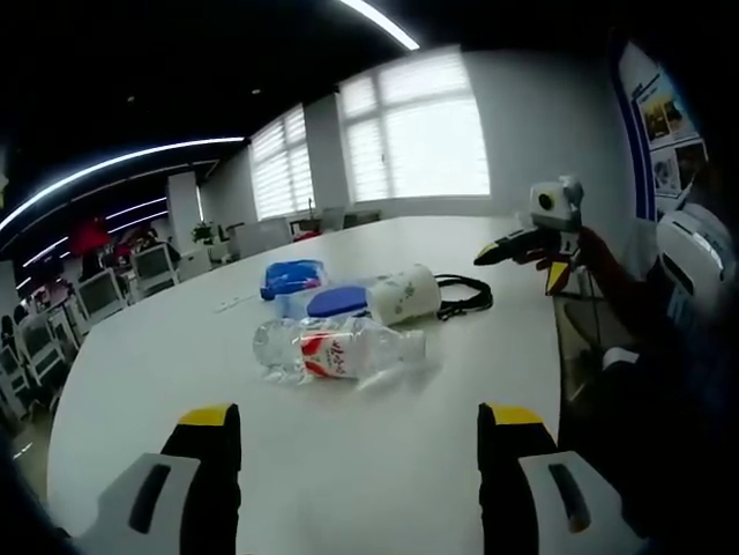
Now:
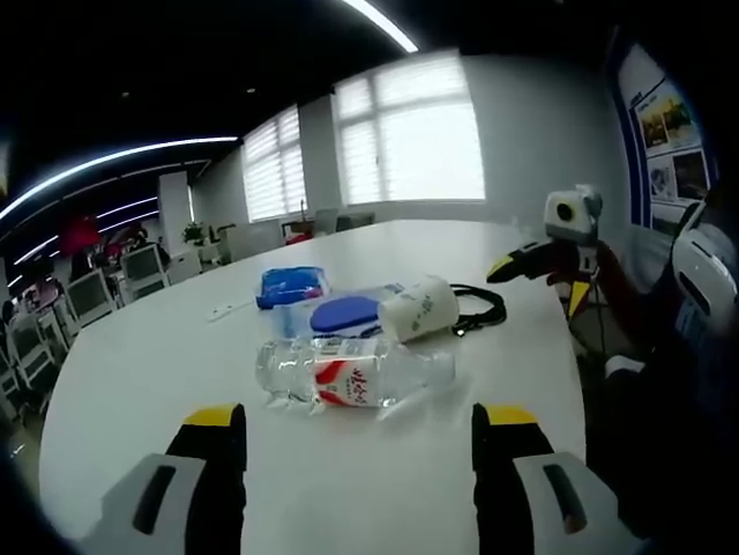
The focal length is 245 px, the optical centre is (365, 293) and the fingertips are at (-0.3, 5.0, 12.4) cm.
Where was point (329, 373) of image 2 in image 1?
[312, 345]
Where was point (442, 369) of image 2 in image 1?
[416, 345]
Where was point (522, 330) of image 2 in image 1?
[507, 314]
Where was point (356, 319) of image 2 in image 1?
[348, 306]
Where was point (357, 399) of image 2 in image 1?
[337, 369]
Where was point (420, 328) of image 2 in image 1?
[403, 312]
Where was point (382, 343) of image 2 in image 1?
[361, 321]
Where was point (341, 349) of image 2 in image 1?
[324, 326]
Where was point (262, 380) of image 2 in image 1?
[259, 355]
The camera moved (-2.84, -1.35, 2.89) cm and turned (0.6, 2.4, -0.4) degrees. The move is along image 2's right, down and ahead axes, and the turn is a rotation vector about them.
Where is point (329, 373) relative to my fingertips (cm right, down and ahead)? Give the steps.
In image 1: (312, 345)
Lens distortion: small
With the camera's turn undone = (312, 345) rotated by (-0.6, -2.4, 0.4) degrees = (301, 348)
Disparity in x = 301 − 329 = -28 px
Pixels from centre = 301 − 365 = -64 px
Depth = (focal length × move right − pixels from centre × move ahead) ÷ disparity = (245 × (-2.84) − (-64) × 2.89) ÷ (-28) = (-695.8 − (-184.96)) ÷ (-28) = -510.84 ÷ (-28) = 18.2 cm
Right of the camera ≈ -2.8 cm
Down from the camera ≈ 6.2 cm
Offset = (right, down, depth) − fingertips = (-2.8, 6.2, 18.2) − (-0.3, 5.0, 12.4) = (-2.5, 1.2, 5.8) cm
Would closing now pinch that exact spot? no
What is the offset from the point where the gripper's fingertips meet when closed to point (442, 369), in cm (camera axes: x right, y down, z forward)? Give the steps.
In image 1: (416, 345)
Lens distortion: too large to triangulate
Depth by eye ≈ 18.5 cm
Right of the camera ≈ 6.2 cm
Down from the camera ≈ 6.2 cm
Offset = (right, down, depth) − fingertips = (6.2, 6.2, 18.5) − (-0.3, 5.0, 12.4) = (6.5, 1.2, 6.1) cm
Would closing now pinch that exact spot? no
